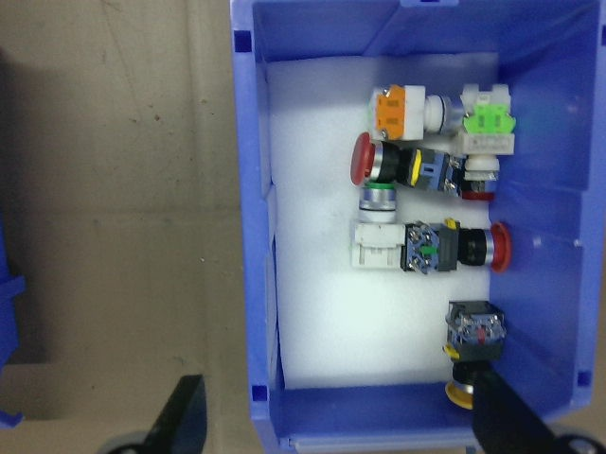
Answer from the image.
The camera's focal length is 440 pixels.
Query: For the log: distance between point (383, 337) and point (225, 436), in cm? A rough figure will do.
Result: 17 cm
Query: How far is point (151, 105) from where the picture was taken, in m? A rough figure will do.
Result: 0.36 m
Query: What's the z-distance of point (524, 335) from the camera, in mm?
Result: 314 mm
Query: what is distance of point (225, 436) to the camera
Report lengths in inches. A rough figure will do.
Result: 16 in
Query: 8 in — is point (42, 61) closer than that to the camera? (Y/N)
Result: N
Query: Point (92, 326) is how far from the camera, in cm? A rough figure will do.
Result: 38 cm
